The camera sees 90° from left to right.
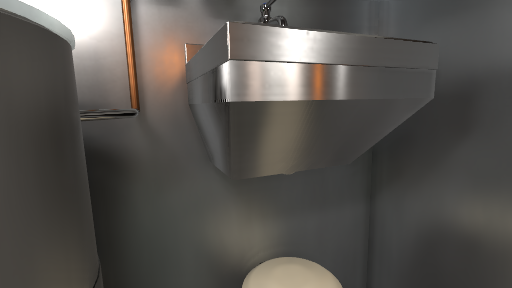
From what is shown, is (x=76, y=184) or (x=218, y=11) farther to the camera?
(x=218, y=11)

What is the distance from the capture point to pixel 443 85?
692 mm

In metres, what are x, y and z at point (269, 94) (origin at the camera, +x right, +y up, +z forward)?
(0.018, 0.067, 0.350)

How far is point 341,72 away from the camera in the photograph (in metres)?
0.39

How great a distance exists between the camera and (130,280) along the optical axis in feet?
2.15

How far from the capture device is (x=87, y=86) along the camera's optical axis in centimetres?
56.7

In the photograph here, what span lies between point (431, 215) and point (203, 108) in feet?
2.35

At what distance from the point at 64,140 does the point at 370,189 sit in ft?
3.09

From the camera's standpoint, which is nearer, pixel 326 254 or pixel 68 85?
pixel 68 85

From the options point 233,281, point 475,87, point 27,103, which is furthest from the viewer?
point 233,281

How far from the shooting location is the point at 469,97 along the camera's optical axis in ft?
2.10

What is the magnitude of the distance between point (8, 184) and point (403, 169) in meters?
0.91

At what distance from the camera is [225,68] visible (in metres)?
0.34

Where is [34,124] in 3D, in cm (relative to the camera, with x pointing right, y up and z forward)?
(-18.3, 1.6, 21.3)

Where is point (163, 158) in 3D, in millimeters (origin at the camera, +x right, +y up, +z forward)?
(-233, -36, 650)

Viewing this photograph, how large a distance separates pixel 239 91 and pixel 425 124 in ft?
2.15

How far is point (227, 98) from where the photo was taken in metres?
0.34

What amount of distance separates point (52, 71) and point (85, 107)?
38.6 centimetres

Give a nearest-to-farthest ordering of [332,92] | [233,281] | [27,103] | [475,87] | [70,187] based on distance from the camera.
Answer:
1. [27,103]
2. [70,187]
3. [332,92]
4. [475,87]
5. [233,281]

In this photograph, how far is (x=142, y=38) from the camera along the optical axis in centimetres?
59.7

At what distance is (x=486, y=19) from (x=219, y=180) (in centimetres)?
75.2

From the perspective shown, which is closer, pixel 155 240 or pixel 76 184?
pixel 76 184

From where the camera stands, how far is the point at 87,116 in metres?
0.35
